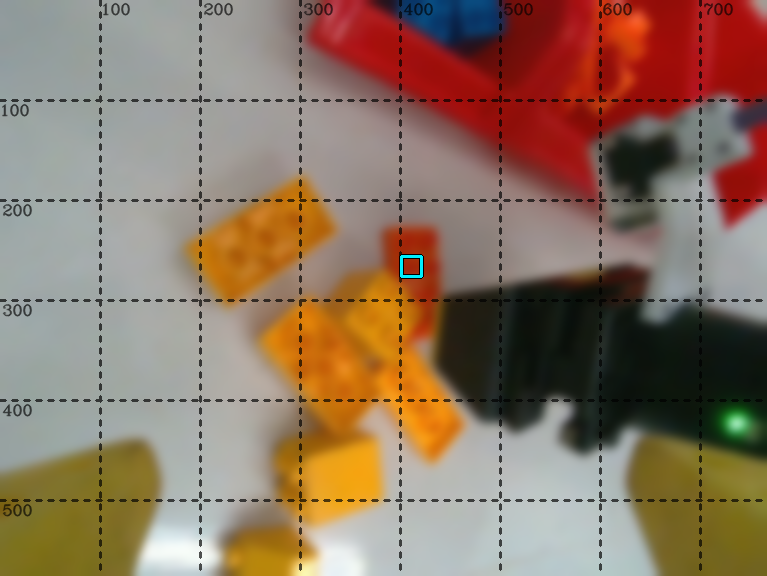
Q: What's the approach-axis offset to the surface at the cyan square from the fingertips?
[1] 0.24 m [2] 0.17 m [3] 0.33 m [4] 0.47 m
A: [2]
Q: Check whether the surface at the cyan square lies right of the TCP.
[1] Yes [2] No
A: [1]
